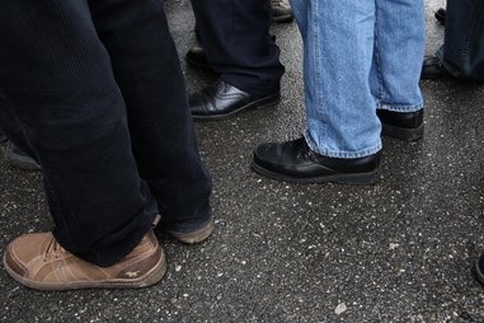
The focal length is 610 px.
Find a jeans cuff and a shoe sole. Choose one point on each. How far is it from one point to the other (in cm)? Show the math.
Jeans cuff: at (339, 153), depth ≈ 141.6 cm
Shoe sole: at (102, 284), depth ≈ 116.4 cm
Offset in the image plane ≈ 51.9 cm
Depth offset = 141.6 - 116.4 = 25.2 cm
Distance = √(offset in the image plane² + depth offset²) = √(51.9² + 25.2²) = 57.7 cm
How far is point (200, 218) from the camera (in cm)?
125.8
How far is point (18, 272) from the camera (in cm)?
117.5
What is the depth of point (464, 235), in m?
1.321
